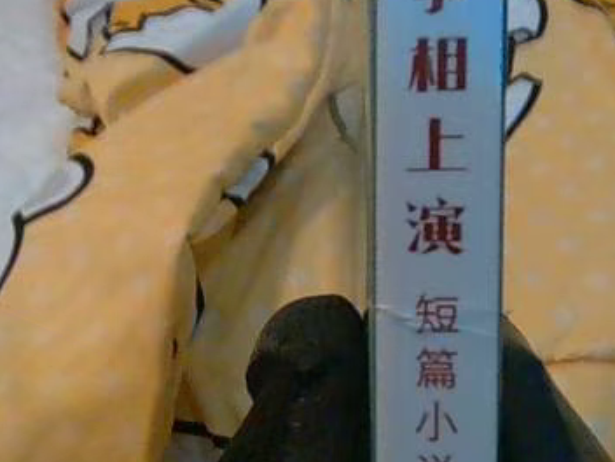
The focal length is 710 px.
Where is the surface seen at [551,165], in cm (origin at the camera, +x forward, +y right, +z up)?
(41.0, 14.0, 3.7)

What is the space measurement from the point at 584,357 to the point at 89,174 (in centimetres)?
27.1

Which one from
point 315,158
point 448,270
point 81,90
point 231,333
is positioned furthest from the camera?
point 81,90

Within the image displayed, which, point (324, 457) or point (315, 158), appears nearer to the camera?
point (324, 457)

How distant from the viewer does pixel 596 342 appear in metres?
0.326

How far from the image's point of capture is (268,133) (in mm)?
394

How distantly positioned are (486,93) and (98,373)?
289mm

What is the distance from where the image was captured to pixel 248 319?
377mm

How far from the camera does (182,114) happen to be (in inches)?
16.41

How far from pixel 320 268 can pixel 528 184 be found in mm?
127

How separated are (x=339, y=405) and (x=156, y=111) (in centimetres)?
37.9

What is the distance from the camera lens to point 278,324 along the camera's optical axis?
92 millimetres

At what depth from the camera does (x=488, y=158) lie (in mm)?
61

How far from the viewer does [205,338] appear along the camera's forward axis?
0.371 metres

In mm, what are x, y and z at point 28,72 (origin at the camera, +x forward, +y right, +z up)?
(667, -250, 141)

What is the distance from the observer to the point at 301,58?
17.23 inches

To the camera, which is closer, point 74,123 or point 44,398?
point 44,398

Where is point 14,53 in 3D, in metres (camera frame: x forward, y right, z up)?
(0.707, -0.277, 0.167)

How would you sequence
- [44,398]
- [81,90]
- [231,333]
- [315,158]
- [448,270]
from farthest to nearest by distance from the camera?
[81,90]
[315,158]
[231,333]
[44,398]
[448,270]

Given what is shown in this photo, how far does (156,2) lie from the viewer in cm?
57.3

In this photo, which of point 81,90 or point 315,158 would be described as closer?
point 315,158

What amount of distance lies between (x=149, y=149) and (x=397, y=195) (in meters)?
0.350

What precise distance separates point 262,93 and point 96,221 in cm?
11.9
